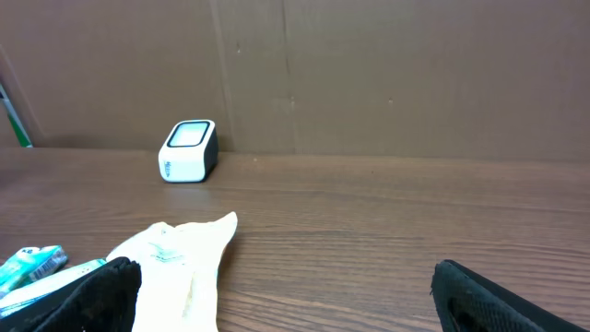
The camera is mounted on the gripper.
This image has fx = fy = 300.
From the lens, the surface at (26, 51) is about 29 inches away.
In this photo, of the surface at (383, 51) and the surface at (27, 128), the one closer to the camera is the surface at (383, 51).
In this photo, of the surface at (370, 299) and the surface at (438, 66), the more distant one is the surface at (438, 66).
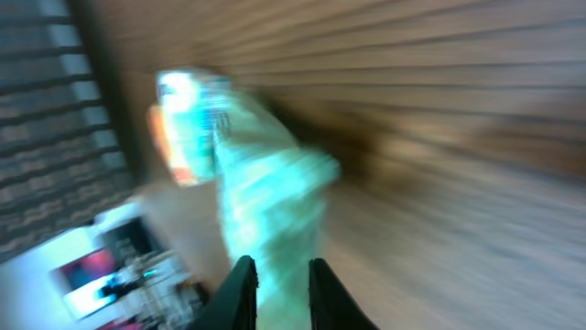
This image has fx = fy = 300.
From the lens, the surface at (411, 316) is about 6 inches away.
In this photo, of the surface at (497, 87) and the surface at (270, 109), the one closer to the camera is the surface at (497, 87).
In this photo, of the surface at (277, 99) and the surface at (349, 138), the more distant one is the surface at (277, 99).
